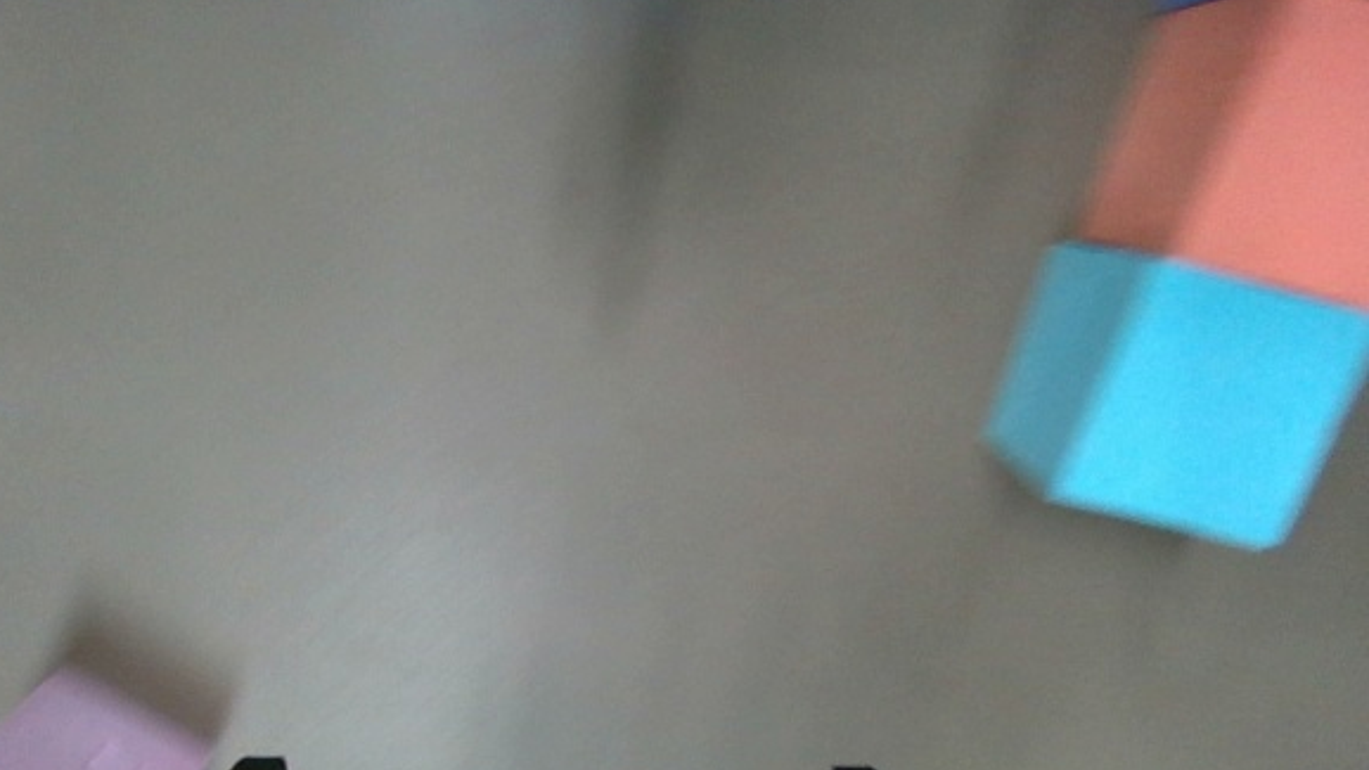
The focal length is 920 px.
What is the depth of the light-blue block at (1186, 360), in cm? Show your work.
True size: about 6.1 cm
Edge pixels: (1141, 519), (1212, 273)
Apparent size = sqrt((1212 - 1141)^2 + (519 - 273)^2) = 256 px
Distance from the camera = focal length * true size / apparent size = 920 * 6.1 / 256 = 21.9 cm
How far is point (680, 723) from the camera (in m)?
0.318
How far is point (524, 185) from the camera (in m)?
0.264
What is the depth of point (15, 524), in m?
0.305
